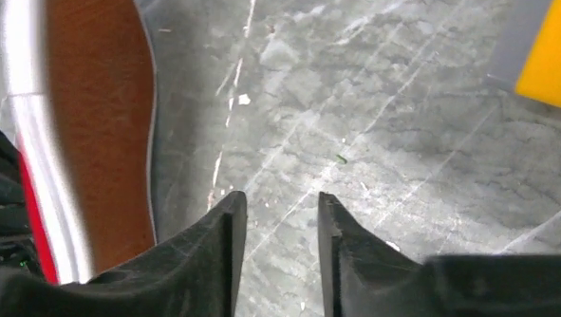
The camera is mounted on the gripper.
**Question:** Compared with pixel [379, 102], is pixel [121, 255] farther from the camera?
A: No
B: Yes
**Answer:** B

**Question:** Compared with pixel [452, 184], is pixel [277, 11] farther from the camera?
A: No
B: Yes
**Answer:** B

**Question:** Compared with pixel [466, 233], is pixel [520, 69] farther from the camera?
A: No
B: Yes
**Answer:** A

